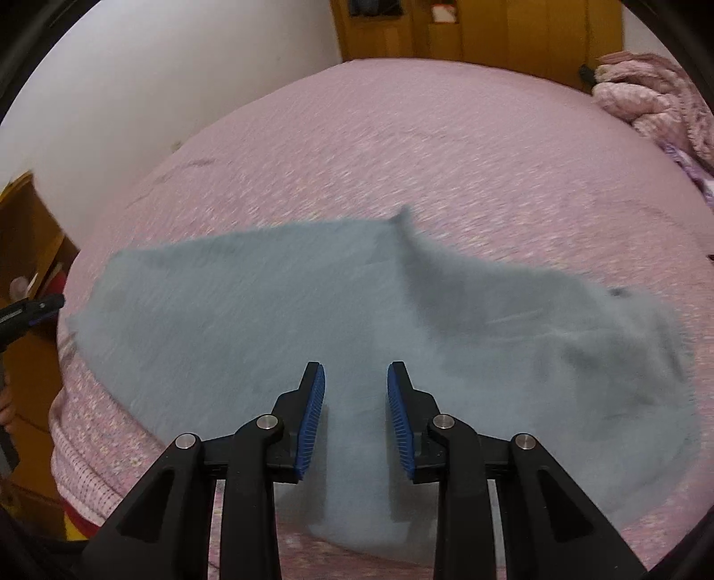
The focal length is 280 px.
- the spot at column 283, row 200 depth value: 250 mm.
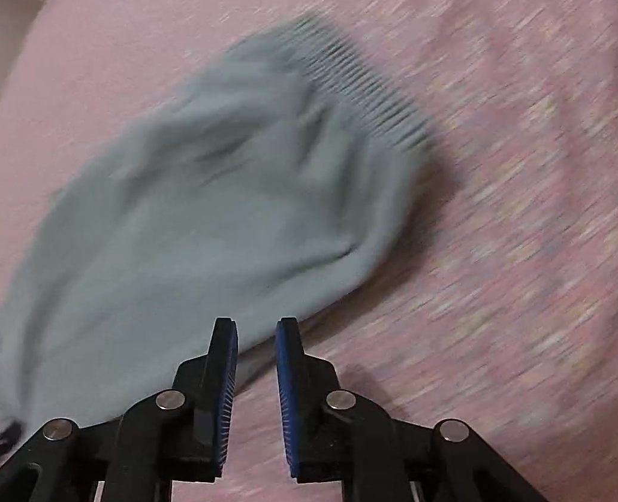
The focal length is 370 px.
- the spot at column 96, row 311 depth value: 237 mm.
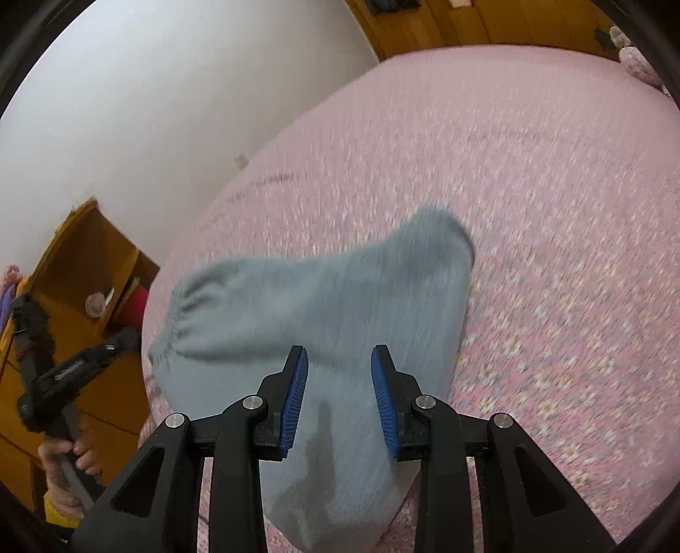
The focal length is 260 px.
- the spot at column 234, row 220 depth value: 357 mm.
